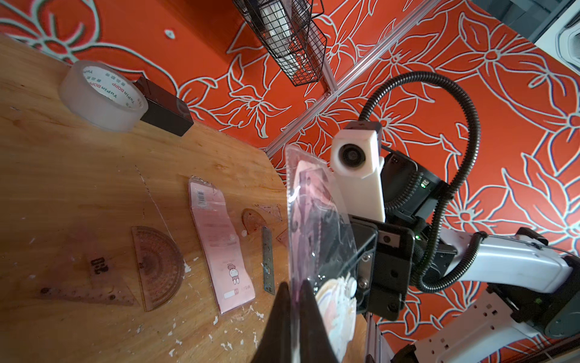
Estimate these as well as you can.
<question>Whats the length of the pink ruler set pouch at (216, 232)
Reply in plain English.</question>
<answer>0.221 m.</answer>
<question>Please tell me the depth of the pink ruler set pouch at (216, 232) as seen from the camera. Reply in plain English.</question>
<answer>Somewhere near 0.366 m.</answer>
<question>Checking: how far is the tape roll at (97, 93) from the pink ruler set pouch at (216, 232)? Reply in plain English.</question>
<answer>I'd say 0.259 m.</answer>
